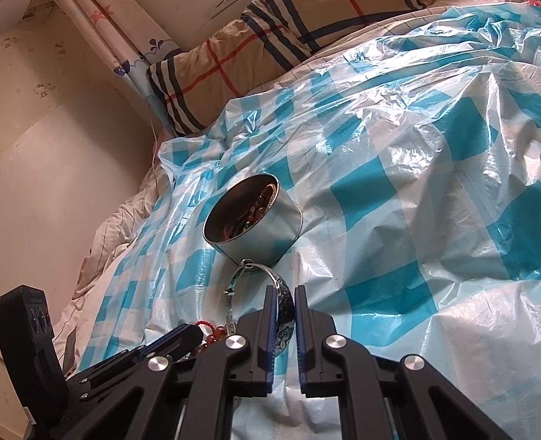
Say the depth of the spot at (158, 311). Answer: 11.5 inches
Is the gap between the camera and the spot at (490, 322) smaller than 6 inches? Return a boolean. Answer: True
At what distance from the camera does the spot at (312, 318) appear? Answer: 3.7 inches
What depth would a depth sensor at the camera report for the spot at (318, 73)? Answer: 23.2 inches
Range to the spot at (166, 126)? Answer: 39.1 inches
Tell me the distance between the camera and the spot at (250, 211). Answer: 11.4 inches
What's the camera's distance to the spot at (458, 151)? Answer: 5.7 inches
